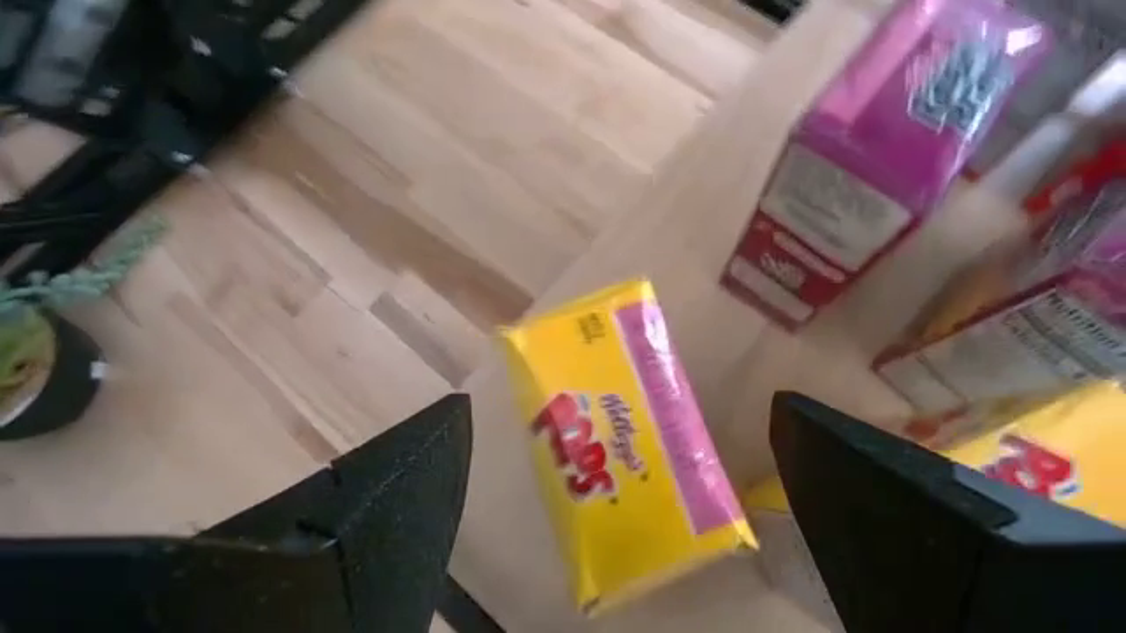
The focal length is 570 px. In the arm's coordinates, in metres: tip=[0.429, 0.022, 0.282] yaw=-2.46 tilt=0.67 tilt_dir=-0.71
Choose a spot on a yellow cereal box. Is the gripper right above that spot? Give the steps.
Yellow cereal box: at (643, 503)
Going straight down, the gripper lands at: (633, 429)
Gap right in the picture ~ 0.001 m
Gap up in the picture ~ -0.016 m
Picture right, in the arm's axes = (cos(yaw), sin(yaw)) = (cos(-2.46), sin(-2.46)) = (-0.777, -0.630)
Picture up, in the arm's axes = (-sin(yaw), cos(yaw)) = (0.630, -0.777)
Move = gap right * picture right + gap up * picture up = 0.001 * (-0.777, -0.630) + (-0.016) * (0.630, -0.777) = (-0.011, 0.012) m
Goal = tip + move = (0.429, 0.022) + (-0.011, 0.012) = (0.418, 0.034) m
Distance to move = sqrt((-0.011)**2 + 0.012**2) = 0.016 m
Lined up (within 0.02 m)? 0.016 < 0.02, so yes
